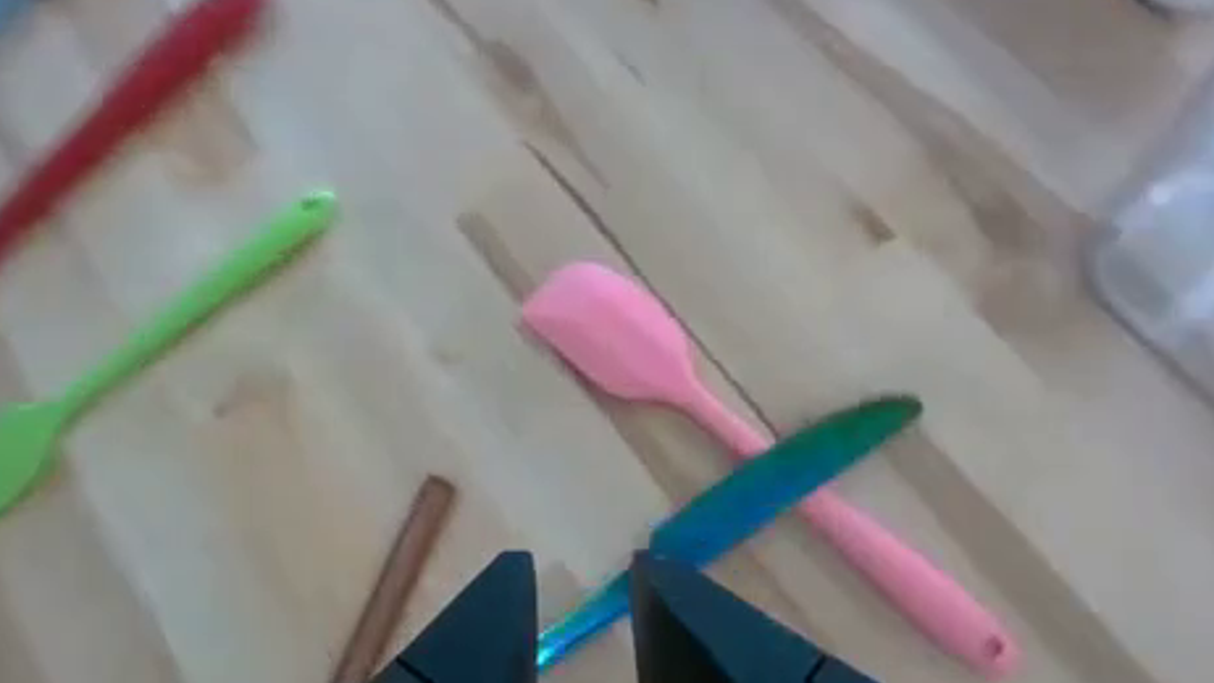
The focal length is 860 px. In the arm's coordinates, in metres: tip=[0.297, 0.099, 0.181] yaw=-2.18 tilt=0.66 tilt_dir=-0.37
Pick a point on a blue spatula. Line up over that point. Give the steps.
Blue spatula: at (760, 495)
Where the gripper would land: (650, 659)
Gap right in the picture ≈ 0.039 m
Gap up in the picture ≈ 0.054 m
Picture right, in the arm's axes = (cos(yaw), sin(yaw)) = (cos(-2.18), sin(-2.18)) = (-0.572, -0.820)
Picture up, in the arm's axes = (-sin(yaw), cos(yaw)) = (0.820, -0.572)
Move = gap right · picture right + gap up · picture up = 0.039 · (-0.572, -0.820) + 0.054 · (0.820, -0.572) = (0.022, -0.063) m
New position = tip + move = (0.297, 0.099) + (0.022, -0.063) = (0.319, 0.036) m
Length of the move = √(0.022² + (-0.063)²) = 0.067 m
Lined up before the move (within 0.02 m)? 0.067 ≥ 0.02, so no
